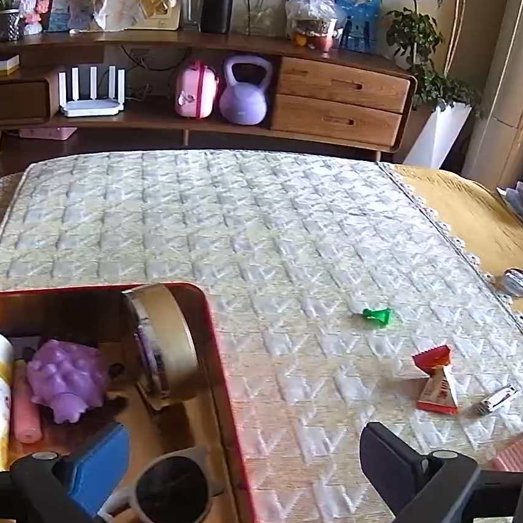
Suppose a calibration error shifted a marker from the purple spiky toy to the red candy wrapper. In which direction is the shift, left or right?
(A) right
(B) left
(A)
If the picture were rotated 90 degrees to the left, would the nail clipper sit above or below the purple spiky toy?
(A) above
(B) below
(A)
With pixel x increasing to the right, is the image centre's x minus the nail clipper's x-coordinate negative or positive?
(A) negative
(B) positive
(A)
